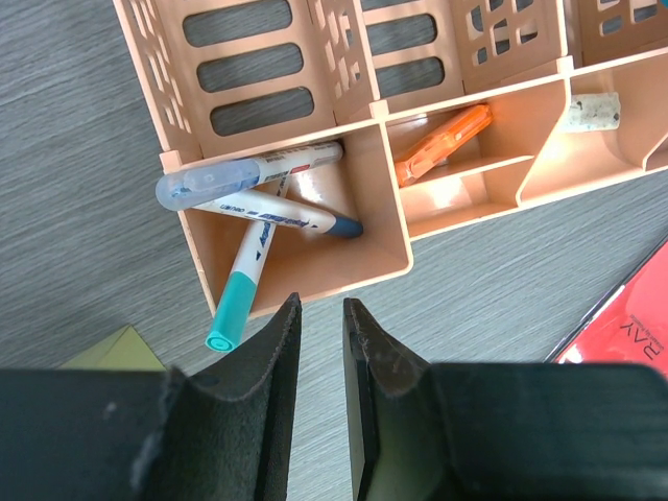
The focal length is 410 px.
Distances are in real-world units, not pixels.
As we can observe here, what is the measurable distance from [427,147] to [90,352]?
22.3 cm

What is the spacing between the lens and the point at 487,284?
0.901ft

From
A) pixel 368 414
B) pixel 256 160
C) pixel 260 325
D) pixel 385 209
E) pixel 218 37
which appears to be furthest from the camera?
pixel 260 325

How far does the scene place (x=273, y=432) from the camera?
61 mm

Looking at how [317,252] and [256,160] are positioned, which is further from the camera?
[317,252]

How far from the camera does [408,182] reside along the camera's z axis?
0.222 m

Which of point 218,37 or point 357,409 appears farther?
point 218,37

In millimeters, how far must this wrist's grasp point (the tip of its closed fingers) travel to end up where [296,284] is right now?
35

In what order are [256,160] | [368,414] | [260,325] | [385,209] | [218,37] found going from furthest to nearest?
1. [260,325]
2. [218,37]
3. [385,209]
4. [256,160]
5. [368,414]

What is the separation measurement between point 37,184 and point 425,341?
249 mm

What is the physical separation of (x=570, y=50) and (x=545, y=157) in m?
0.065

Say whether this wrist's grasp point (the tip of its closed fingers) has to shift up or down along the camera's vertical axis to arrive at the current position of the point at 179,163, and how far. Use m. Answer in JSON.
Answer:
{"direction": "up", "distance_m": 0.049}

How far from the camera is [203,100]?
222 mm

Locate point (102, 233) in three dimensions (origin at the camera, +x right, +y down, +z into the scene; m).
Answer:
(-0.131, -0.011, 0.230)

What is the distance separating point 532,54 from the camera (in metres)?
0.179

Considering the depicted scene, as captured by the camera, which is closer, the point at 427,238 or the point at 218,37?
the point at 218,37

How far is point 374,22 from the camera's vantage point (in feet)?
0.748

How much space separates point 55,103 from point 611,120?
311mm

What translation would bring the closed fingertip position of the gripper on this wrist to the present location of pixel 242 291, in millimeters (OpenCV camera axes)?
(-30, -4, 1)

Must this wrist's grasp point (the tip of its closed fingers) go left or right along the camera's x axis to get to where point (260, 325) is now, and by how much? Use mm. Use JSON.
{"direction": "left", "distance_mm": 43}

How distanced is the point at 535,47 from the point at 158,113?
15.8 centimetres

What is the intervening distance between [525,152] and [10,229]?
0.275 m

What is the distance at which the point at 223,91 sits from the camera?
224mm

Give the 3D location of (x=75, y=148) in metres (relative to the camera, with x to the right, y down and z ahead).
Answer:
(-0.140, -0.056, 0.219)

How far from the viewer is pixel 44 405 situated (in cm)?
3.2

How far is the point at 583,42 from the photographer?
242 millimetres

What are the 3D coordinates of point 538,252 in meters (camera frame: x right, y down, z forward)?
(0.137, -0.001, 0.276)
